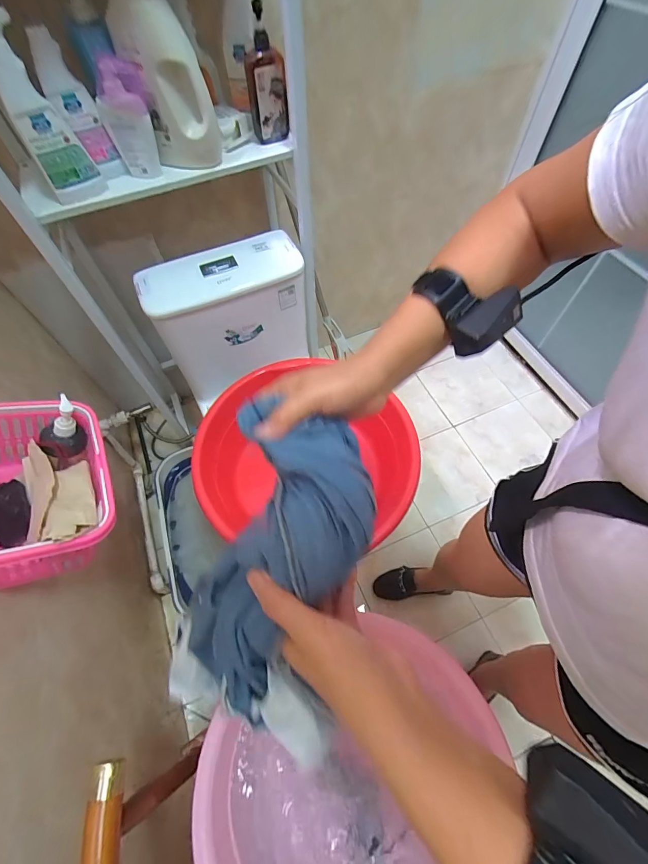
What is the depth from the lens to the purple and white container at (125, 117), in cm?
65.5
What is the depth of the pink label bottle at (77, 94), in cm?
63.5
